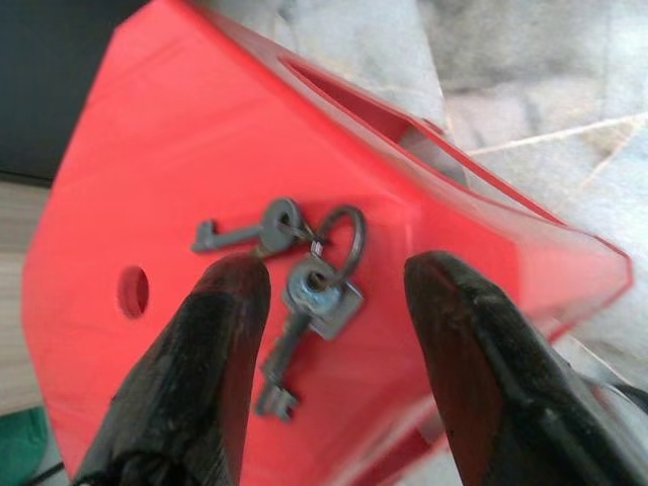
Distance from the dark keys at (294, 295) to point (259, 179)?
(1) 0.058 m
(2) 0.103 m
(1)
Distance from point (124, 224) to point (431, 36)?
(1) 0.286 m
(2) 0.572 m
(2)
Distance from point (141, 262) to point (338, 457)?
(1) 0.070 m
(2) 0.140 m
(2)
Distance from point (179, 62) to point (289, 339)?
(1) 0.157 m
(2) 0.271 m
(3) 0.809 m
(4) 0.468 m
(1)
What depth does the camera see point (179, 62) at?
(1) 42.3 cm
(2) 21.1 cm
(2)
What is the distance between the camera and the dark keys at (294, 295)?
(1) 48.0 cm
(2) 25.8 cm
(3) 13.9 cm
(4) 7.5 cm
(3)
